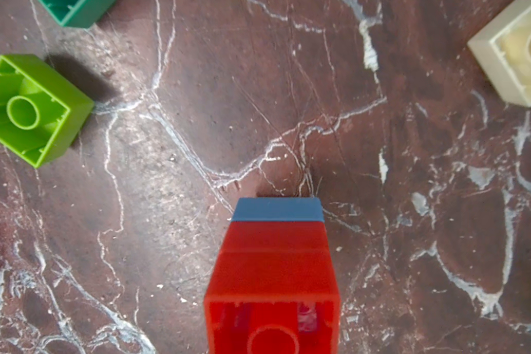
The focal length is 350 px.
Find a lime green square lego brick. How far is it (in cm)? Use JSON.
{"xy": [31, 110], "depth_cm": 15.0}
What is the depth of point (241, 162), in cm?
17.4
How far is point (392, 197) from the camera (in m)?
0.179
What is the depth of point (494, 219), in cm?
18.2
